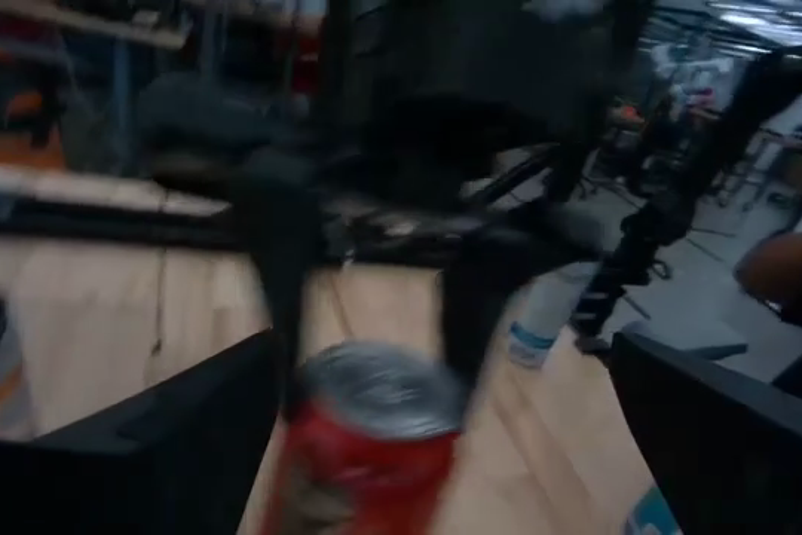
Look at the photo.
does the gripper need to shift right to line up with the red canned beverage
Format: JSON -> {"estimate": false}
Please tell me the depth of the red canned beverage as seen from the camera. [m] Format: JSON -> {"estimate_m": 0.139}
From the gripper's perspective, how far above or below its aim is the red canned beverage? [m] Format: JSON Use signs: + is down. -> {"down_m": 0.041}
